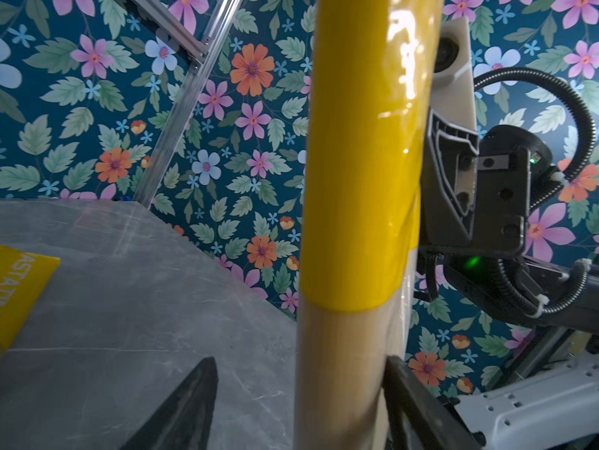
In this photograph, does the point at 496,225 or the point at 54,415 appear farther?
the point at 54,415

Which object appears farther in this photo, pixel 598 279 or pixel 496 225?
pixel 598 279

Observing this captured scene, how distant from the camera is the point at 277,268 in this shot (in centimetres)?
67.8

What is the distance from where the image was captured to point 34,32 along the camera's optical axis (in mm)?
381

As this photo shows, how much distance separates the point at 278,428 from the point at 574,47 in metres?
0.845

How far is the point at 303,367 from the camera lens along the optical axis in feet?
0.254

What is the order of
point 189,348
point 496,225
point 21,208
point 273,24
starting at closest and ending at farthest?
point 496,225
point 189,348
point 21,208
point 273,24

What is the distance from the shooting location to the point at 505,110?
53.3 cm

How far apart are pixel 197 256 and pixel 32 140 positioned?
13.52 inches

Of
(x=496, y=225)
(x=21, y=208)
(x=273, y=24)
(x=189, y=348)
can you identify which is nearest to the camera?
(x=496, y=225)

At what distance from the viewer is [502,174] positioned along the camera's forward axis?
15.3 centimetres

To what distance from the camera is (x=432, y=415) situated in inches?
2.50

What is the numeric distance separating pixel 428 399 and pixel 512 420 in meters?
0.329

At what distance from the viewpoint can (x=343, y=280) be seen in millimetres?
65

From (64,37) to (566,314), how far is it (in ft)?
2.440

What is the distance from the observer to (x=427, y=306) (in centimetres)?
60.0

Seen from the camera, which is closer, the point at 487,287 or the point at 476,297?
the point at 487,287

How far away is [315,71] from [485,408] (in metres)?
0.394

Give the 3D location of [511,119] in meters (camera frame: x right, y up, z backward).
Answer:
(0.453, 0.210, -0.533)

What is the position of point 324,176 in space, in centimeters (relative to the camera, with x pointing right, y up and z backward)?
(0.6, 1.1, -6.1)

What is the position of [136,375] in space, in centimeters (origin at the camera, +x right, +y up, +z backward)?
(-19.6, -16.9, -30.2)

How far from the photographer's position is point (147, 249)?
523mm

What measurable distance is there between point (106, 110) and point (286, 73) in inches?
15.83
